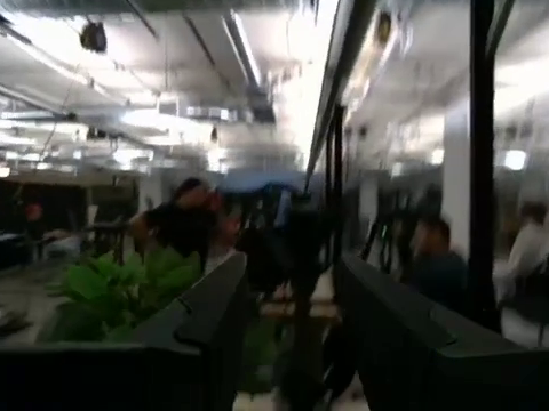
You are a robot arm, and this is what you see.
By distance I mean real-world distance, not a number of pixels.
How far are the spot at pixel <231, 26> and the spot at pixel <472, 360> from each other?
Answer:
~135.2in
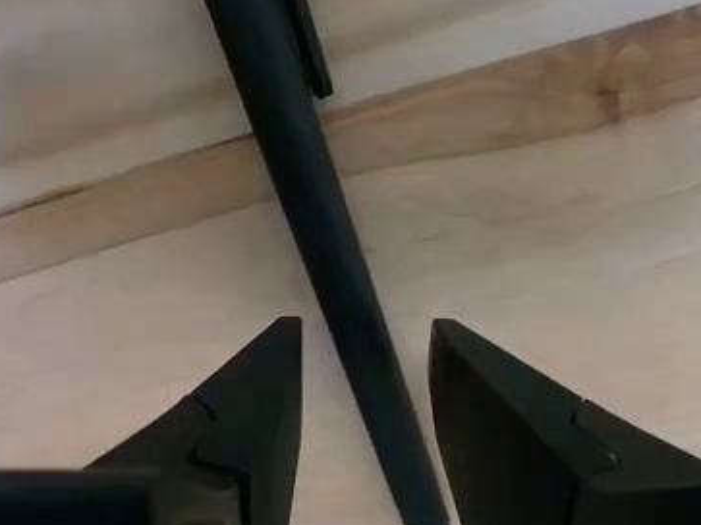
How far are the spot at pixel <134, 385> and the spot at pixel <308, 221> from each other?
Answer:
~1.9in
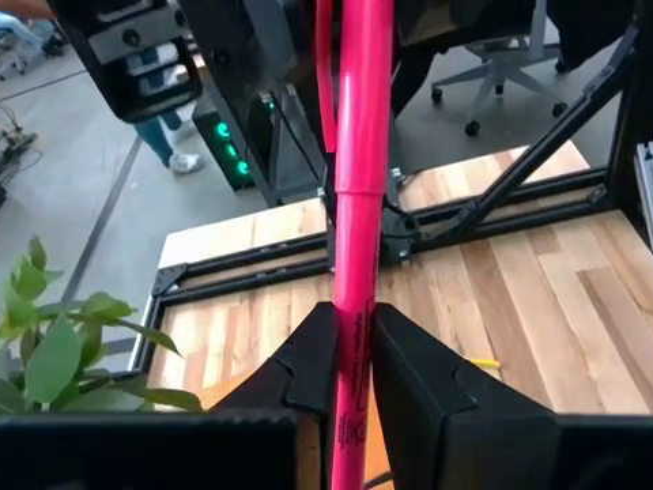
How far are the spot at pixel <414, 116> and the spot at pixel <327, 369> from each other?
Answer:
~98.3in
